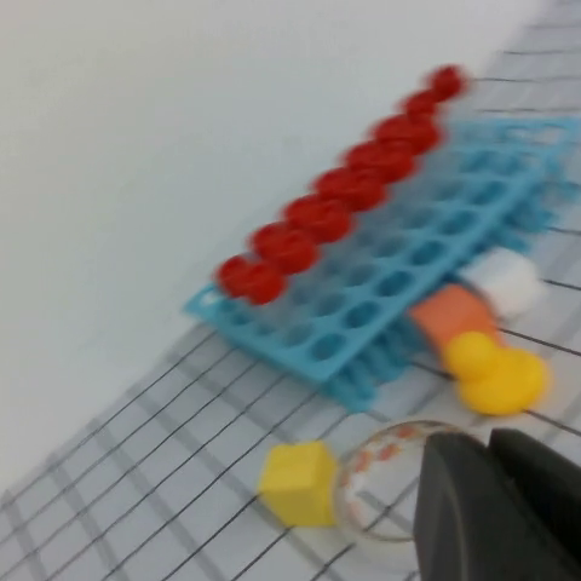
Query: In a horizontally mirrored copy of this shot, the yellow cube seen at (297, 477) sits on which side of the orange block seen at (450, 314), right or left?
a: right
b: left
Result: a
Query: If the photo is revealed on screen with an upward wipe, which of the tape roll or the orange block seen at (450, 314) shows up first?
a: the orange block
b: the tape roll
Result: b
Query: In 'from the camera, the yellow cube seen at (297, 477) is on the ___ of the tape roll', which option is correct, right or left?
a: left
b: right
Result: a
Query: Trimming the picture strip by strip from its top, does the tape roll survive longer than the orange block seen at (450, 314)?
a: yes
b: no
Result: a
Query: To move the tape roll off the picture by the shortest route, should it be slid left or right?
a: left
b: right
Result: b
